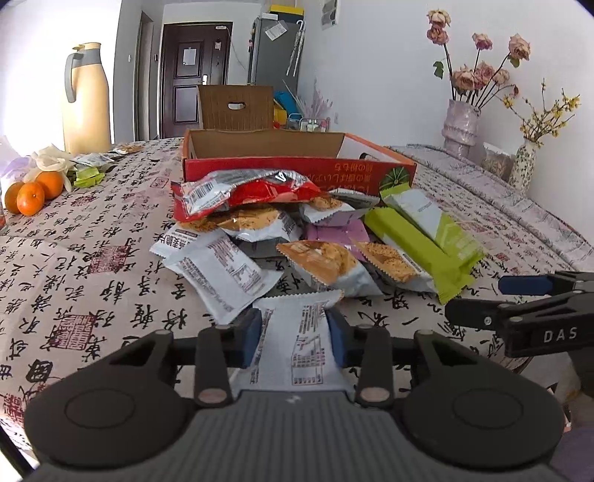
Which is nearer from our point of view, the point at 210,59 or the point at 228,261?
the point at 228,261

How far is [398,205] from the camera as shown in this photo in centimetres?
31.7

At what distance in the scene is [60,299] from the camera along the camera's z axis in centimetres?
17.0

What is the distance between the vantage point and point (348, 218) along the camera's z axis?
10.64 inches

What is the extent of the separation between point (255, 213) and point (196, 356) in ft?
0.585

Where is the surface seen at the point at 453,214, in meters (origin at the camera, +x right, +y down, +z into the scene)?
(0.275, -0.057, 0.422)

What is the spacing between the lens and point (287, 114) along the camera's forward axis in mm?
2654

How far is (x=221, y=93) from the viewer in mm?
1162

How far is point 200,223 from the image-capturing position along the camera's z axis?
0.772ft

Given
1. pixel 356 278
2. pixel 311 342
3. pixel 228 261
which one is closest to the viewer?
pixel 311 342

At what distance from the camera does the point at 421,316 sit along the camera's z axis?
0.209 m

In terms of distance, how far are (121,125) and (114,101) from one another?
0.358 metres

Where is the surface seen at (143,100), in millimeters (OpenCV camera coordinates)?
(-2179, -2110, 3151)

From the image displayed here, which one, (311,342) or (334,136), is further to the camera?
(334,136)

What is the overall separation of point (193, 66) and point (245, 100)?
3773 mm

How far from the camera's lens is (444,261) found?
0.808ft

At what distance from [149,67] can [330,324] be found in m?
4.504
